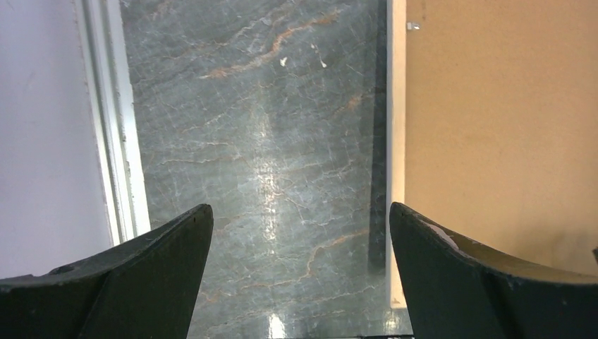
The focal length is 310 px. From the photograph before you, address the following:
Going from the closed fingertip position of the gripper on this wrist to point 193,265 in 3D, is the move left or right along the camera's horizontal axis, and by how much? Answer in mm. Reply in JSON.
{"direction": "left", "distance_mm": 42}

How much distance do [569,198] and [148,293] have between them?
1.628ft

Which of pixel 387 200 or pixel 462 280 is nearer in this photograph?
pixel 462 280

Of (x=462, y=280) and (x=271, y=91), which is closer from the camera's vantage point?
(x=462, y=280)

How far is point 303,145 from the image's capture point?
1.252ft

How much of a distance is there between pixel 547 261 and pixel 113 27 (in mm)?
631

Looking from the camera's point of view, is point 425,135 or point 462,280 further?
point 425,135

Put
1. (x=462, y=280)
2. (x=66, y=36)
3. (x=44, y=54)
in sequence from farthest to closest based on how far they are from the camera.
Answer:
(x=66, y=36) → (x=44, y=54) → (x=462, y=280)

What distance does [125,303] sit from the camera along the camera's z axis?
7.6cm

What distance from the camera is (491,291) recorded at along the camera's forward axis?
0.222 ft

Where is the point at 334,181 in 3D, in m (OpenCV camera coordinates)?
(0.039, 0.014, 0.392)

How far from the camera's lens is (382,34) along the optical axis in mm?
356

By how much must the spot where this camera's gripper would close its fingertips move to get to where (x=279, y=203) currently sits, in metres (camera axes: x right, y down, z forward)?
(-0.030, 0.025, 0.248)

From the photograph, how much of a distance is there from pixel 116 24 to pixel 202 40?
100 mm

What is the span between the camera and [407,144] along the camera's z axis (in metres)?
0.382

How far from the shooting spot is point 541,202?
1.297 feet

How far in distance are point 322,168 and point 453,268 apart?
30.6 cm

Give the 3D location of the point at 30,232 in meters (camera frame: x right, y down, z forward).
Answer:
(-0.285, 0.064, 0.315)

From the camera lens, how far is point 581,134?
1.232 feet

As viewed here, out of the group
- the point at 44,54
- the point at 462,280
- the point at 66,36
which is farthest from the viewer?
the point at 66,36

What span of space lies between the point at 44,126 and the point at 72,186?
0.262ft

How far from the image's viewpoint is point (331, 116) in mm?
375

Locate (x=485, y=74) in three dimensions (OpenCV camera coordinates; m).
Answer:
(0.218, -0.115, 0.363)

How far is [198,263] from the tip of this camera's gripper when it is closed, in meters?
0.052

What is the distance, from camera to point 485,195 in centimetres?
39.3

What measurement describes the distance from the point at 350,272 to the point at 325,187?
0.414 ft

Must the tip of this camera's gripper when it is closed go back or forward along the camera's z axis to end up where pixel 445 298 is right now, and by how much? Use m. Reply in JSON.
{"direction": "back", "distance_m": 0.060}
